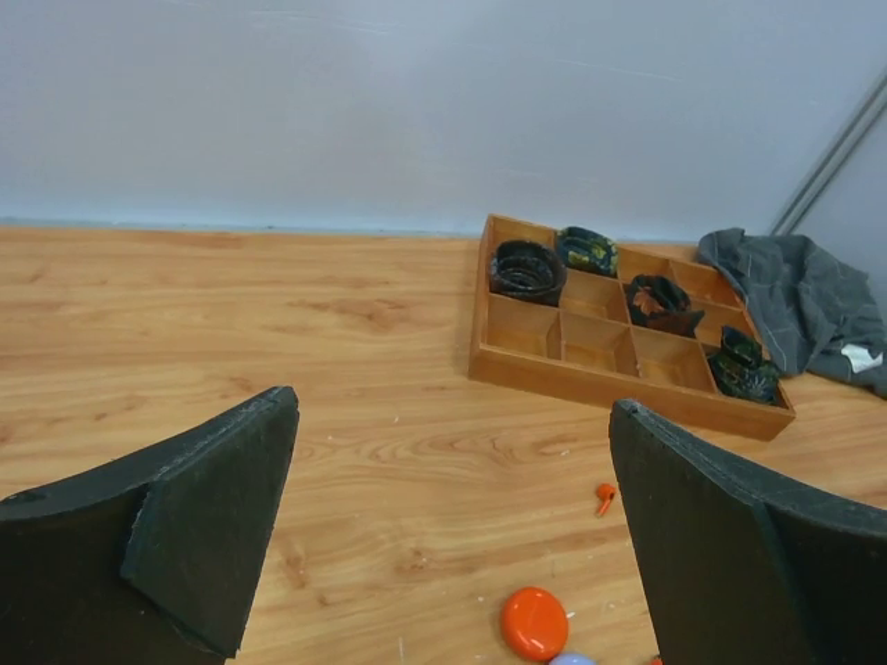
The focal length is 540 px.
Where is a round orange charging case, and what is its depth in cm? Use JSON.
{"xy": [534, 617], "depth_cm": 38.7}
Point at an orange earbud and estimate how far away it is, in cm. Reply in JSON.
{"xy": [604, 491], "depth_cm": 49.4}
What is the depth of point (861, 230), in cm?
83.7
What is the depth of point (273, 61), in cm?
56.6
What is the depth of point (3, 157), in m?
0.56
